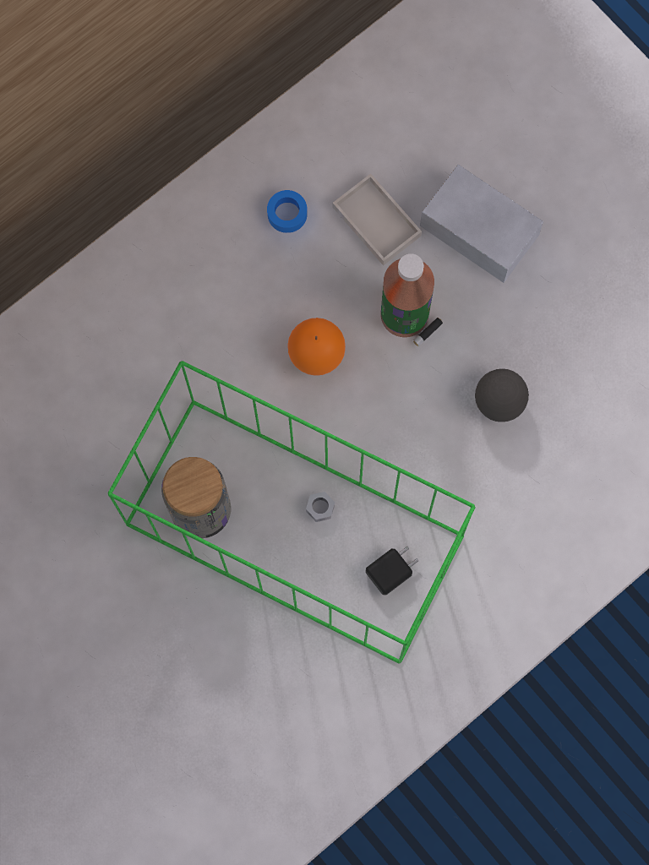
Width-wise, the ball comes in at 0.2 feet.
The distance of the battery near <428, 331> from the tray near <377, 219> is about 0.5 feet.
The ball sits 7.2 feet from the camera.
